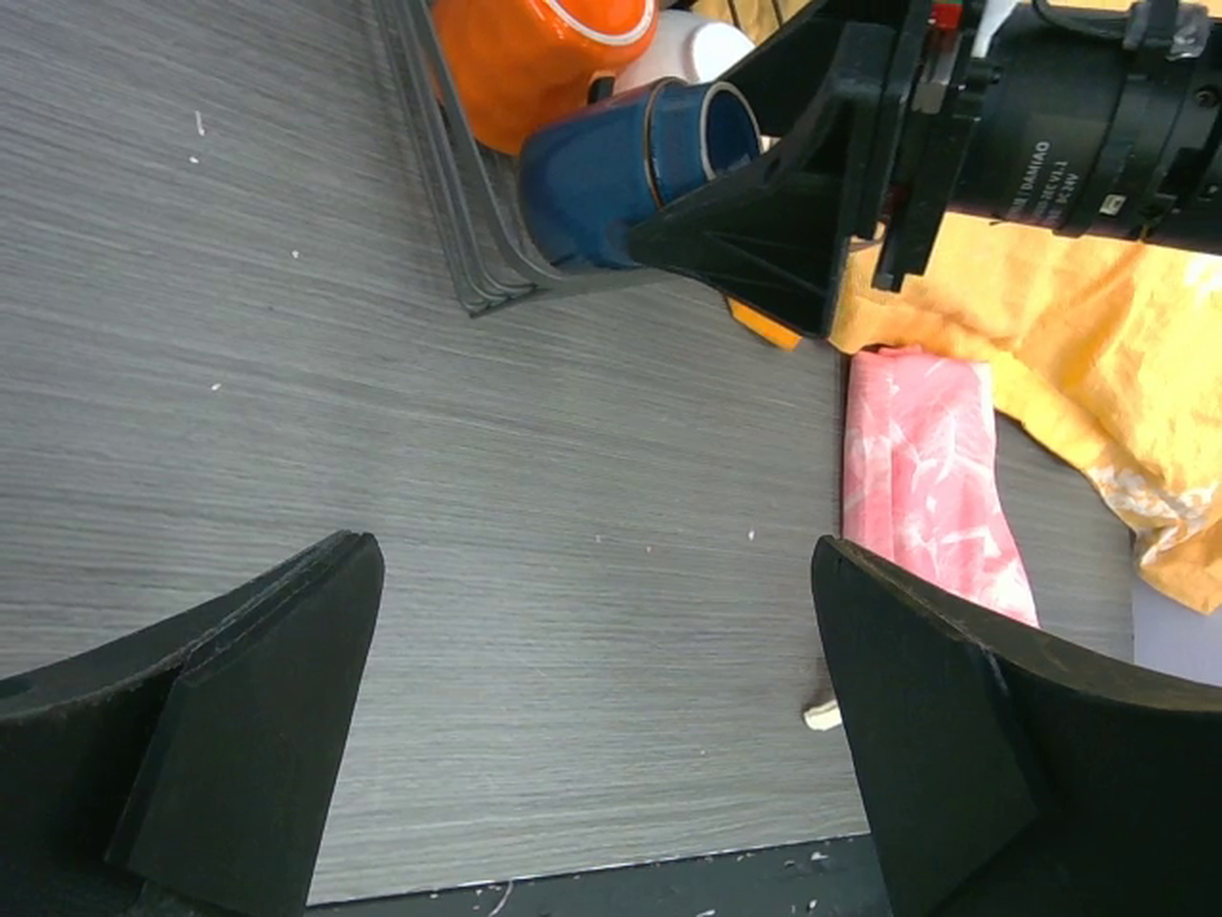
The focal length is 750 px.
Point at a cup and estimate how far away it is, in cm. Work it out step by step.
Position in the image: (602, 182)
Edge pixels: (528, 229), (753, 116)
Apparent span = √((753 − 528)² + (229 − 116)²) = 252 px
True span ≈ 9.7 cm
Depth = focal length × true span ÷ apparent span = 750 × 9.7 ÷ 252 = 28.9 cm
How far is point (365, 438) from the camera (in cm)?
35.5
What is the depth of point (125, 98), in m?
0.32
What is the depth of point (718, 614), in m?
0.46
